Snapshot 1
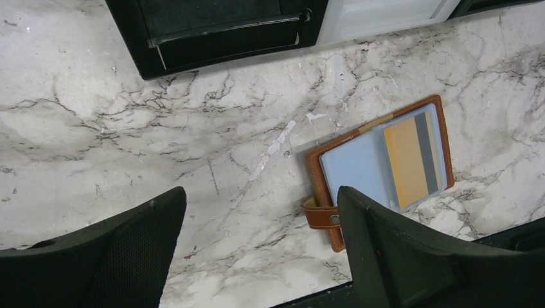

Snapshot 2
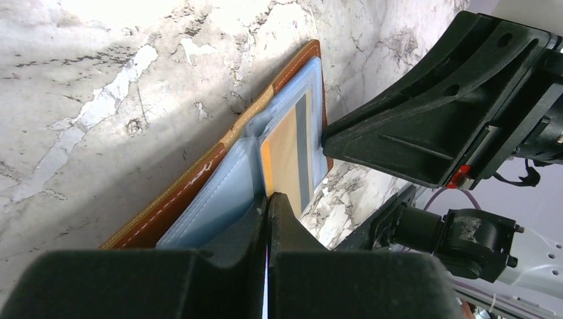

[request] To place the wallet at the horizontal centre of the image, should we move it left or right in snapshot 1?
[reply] left
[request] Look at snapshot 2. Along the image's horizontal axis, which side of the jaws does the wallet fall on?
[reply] left
